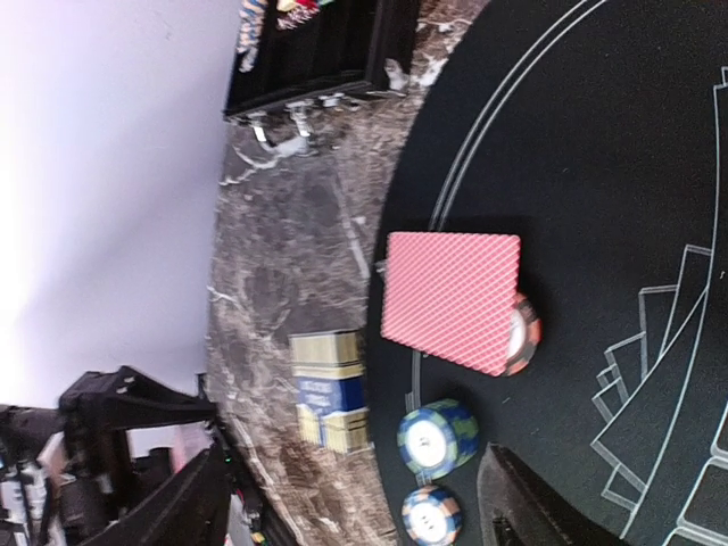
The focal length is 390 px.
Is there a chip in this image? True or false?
true
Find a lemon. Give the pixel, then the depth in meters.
lemon not visible
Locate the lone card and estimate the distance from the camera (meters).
x=454, y=299, 0.190 meters
